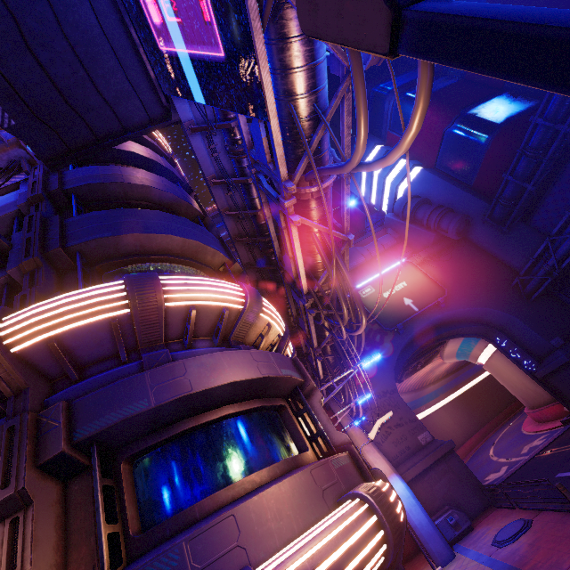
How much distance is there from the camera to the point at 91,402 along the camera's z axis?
4320 millimetres

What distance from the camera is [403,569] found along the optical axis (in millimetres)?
5102

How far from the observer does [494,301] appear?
27.2 meters

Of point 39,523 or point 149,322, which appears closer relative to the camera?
point 39,523

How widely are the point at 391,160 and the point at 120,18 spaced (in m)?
8.05

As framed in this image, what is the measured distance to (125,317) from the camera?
197 inches

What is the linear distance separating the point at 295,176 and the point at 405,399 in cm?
4766

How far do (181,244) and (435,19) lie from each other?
769 cm

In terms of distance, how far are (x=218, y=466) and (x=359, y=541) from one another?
7.42 feet

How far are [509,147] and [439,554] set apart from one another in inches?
1282

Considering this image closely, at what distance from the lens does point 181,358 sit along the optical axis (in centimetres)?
527

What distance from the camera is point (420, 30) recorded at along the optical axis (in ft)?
4.64

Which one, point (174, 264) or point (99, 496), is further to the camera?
point (174, 264)

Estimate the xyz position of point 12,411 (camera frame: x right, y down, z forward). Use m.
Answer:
(-4.02, 1.86, 4.20)

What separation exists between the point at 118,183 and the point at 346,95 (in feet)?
23.8

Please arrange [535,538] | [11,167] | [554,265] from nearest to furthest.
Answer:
[11,167] → [535,538] → [554,265]

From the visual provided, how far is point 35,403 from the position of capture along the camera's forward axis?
14.3 ft

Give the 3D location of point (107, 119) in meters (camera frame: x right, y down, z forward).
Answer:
(-5.38, -5.00, 8.63)

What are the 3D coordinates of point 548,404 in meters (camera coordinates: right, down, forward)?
(26.48, 12.05, 28.67)

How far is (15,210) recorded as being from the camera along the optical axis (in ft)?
27.1

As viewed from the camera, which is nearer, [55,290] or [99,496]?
[99,496]

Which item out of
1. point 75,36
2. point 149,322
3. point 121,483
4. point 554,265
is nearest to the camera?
point 121,483

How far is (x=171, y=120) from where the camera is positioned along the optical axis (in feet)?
29.5
